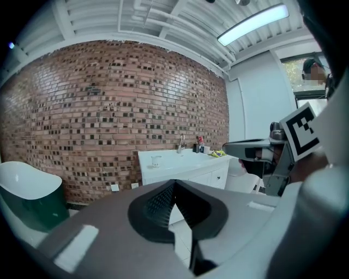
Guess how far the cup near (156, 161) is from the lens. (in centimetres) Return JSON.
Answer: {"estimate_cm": 54.7}
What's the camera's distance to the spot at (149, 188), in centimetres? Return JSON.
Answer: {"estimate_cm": 7.6}
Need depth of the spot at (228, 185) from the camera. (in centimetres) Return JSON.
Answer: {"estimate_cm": 116.5}
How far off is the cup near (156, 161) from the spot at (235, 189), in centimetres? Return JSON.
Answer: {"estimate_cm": 141.5}
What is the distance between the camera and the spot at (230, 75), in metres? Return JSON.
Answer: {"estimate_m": 1.547}
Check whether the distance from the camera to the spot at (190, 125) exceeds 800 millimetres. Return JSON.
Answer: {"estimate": true}
